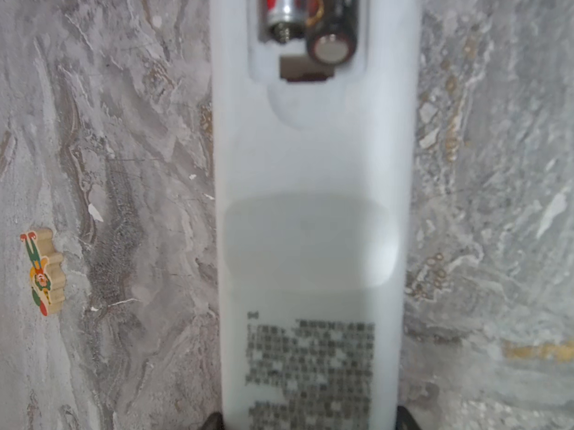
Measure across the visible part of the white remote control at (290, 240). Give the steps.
True span ≈ 4.5 cm
Edge pixels: (217, 240), (406, 240)
Span in pixels = 406 - 217 = 189 px
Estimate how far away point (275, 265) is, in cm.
7.5
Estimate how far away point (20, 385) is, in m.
0.29
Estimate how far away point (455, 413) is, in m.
0.11
